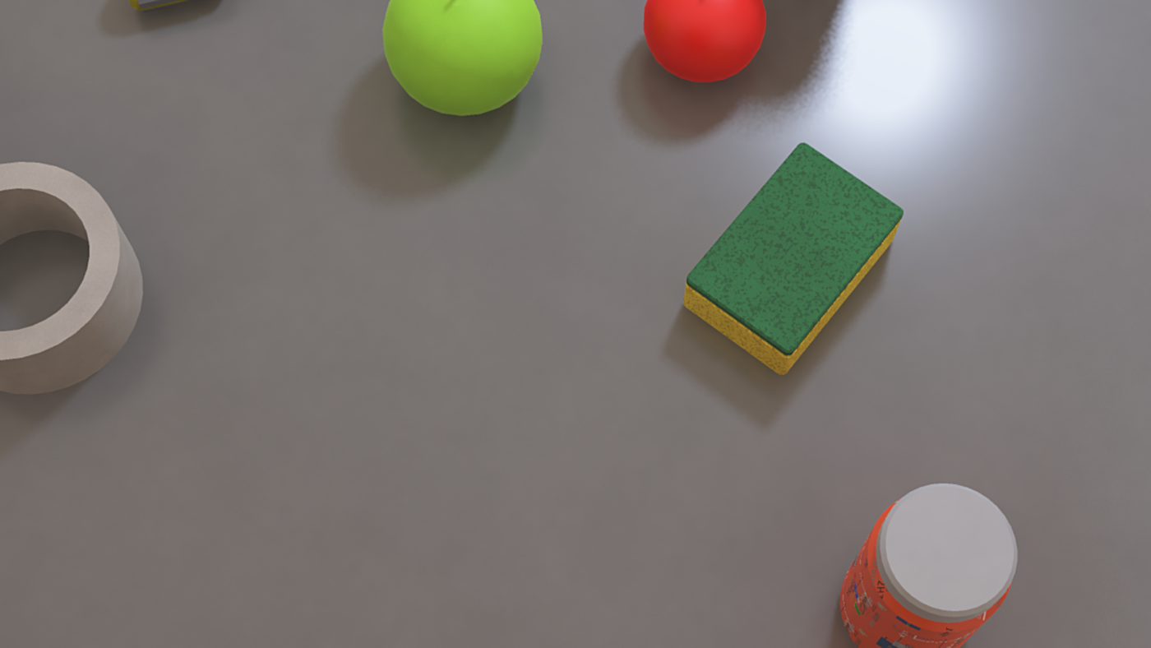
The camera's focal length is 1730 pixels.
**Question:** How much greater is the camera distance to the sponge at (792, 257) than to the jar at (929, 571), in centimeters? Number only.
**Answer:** 13.8

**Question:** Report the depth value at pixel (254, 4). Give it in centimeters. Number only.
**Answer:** 94.9

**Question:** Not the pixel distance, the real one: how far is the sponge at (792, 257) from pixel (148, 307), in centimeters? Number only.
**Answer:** 32.6

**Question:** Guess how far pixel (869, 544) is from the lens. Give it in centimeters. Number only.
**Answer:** 74.1

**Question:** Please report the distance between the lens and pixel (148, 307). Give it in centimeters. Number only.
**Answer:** 88.1

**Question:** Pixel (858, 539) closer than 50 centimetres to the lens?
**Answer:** no

